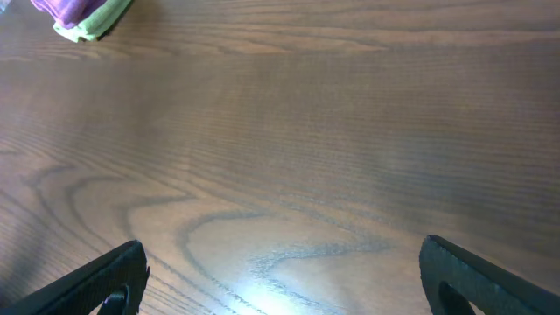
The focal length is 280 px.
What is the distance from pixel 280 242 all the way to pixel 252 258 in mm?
30

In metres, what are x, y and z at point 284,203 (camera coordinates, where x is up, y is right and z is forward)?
(-0.043, 0.007, 0.262)

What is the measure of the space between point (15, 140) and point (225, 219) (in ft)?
1.489

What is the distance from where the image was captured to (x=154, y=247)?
0.987 ft

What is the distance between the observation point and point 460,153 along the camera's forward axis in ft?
0.725

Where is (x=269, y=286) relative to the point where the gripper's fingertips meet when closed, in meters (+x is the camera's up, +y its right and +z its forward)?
(-0.077, -0.006, 0.148)

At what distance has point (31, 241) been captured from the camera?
0.379 metres

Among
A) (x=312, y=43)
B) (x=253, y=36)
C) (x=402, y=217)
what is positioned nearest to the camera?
(x=402, y=217)

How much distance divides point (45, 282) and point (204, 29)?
0.379m

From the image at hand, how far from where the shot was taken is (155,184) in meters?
0.330

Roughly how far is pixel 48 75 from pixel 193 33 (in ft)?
1.068

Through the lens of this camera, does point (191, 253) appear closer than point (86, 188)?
Yes

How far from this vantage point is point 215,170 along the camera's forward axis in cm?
30.4

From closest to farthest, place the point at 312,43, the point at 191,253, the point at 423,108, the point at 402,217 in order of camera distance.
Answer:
the point at 402,217, the point at 423,108, the point at 191,253, the point at 312,43

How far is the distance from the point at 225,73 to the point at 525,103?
29.2 centimetres

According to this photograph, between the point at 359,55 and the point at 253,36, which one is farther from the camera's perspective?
the point at 253,36

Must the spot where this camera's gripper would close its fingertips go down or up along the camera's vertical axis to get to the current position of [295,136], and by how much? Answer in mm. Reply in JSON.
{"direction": "up", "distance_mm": 54}

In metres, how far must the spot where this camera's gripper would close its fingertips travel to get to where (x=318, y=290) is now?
0.155

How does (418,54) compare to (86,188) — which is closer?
(418,54)

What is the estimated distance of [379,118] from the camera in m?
0.255

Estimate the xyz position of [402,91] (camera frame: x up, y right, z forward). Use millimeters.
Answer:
(59, 113, 255)

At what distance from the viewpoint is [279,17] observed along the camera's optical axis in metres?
0.343

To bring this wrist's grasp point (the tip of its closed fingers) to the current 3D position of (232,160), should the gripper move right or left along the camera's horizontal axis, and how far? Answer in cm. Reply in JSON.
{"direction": "left", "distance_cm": 4.7}

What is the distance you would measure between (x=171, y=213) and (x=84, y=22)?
371 millimetres

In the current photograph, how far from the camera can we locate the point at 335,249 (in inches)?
9.15

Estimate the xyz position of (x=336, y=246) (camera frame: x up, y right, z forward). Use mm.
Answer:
(-74, 49, 233)

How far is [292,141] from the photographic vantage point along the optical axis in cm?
28.1
